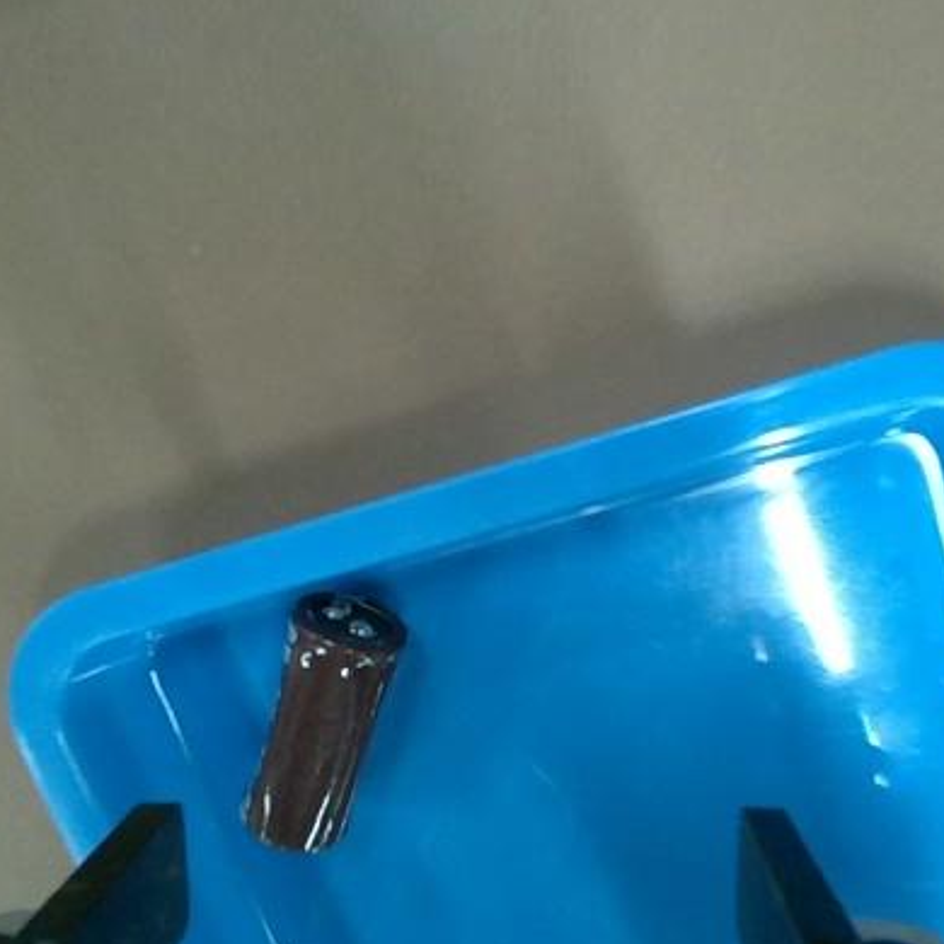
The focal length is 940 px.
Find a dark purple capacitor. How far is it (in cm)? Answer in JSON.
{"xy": [344, 640], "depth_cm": 22.2}
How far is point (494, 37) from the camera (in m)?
0.21
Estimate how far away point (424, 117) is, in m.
0.22
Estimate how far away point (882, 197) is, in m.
0.21
